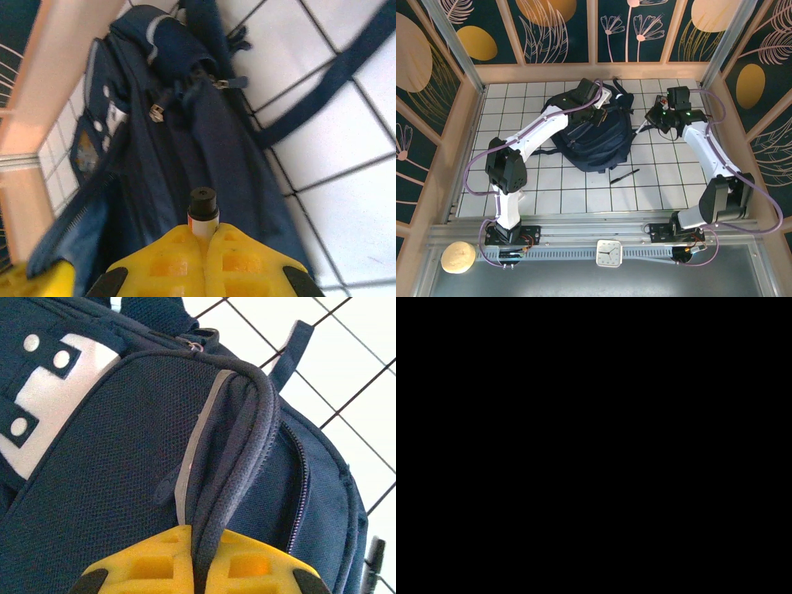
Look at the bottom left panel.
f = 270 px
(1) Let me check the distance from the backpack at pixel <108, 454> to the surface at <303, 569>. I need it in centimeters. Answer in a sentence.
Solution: A straight line from the backpack at pixel <108, 454> to the surface at <303, 569> would be 13.2 centimeters long.
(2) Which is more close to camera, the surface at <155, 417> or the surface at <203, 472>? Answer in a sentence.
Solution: For the surface at <155, 417> versus the surface at <203, 472>, closer to the camera is the surface at <203, 472>.
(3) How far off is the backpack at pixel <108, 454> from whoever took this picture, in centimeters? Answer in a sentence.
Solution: The range from the camera to the backpack at pixel <108, 454> is 16.7 centimeters.
